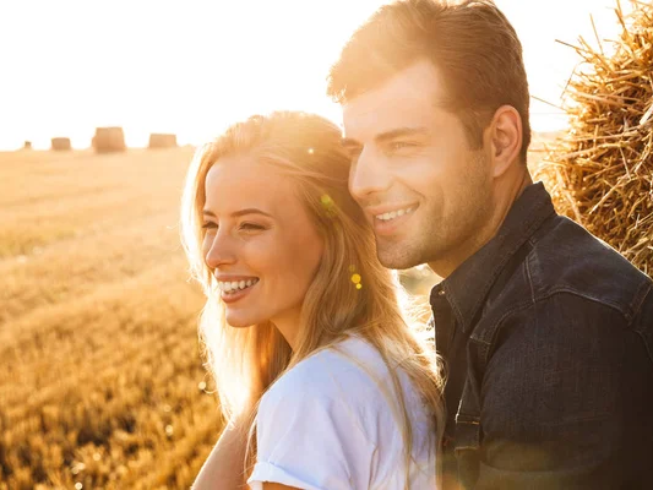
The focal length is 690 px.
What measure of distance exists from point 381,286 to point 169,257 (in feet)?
40.6

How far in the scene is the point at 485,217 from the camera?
2.35m

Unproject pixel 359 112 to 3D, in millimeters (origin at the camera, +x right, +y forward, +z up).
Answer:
(117, 2431, 469)

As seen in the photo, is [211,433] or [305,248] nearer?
[305,248]

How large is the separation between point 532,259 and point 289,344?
1.50 metres

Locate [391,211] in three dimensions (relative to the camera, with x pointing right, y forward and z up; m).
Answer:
(0.23, 2.41, 0.12)

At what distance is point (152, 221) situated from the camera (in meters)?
20.2

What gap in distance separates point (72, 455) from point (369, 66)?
4.09 meters

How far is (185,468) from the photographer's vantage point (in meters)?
4.44

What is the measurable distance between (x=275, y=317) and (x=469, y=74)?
128 cm

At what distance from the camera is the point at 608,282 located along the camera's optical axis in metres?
1.86

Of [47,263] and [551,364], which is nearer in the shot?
[551,364]

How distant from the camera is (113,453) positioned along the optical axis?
4.87m

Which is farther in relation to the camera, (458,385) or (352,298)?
(352,298)

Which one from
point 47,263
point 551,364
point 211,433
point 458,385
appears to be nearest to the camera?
point 551,364

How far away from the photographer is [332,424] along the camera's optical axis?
1.99 m

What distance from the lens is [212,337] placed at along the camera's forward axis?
3.54 meters

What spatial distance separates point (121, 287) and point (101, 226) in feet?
28.4

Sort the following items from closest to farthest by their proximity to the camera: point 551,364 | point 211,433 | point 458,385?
point 551,364 < point 458,385 < point 211,433

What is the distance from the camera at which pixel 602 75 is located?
9.25ft

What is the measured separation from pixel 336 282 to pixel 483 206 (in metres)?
0.66

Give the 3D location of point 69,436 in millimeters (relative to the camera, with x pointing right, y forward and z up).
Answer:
(-1955, 5291, -1458)

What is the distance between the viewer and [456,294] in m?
2.24
